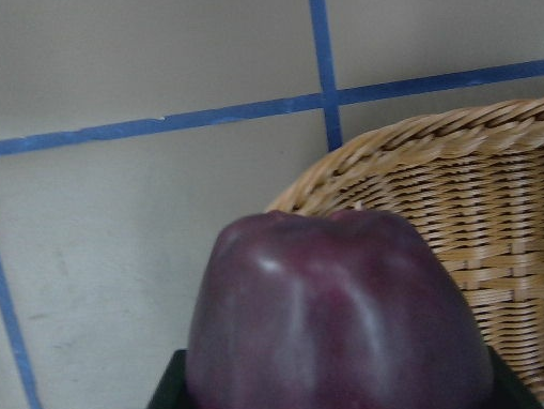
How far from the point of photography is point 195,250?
0.34 meters

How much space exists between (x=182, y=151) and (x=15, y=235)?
125 millimetres

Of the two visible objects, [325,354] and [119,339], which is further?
[119,339]

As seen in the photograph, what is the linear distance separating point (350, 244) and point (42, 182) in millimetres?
260

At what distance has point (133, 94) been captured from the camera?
31.3 centimetres

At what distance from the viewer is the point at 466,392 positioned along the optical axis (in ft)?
0.41

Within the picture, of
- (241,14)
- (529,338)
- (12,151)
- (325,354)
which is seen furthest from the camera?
(529,338)

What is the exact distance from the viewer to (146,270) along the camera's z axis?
345 mm

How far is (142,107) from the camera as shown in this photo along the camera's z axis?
0.32 m

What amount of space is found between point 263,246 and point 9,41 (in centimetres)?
25.6

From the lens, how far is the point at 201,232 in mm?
338

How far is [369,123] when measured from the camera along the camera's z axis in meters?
0.32

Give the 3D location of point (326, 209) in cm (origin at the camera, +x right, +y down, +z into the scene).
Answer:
(3.7, 0.3, 33.3)

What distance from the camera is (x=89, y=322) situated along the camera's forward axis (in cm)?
35.6

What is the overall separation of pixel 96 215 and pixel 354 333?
254 millimetres

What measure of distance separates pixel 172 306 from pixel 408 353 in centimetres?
25.7

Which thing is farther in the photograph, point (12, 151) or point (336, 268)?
point (12, 151)

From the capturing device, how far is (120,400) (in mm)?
374

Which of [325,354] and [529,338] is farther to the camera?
[529,338]

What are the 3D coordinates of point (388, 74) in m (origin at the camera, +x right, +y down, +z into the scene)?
(0.074, -0.083, 0.312)

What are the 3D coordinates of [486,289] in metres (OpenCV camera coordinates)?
(0.151, 0.060, 0.346)

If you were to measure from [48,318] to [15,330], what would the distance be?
0.083 feet

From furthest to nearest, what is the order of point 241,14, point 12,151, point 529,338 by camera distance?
point 529,338 > point 12,151 > point 241,14
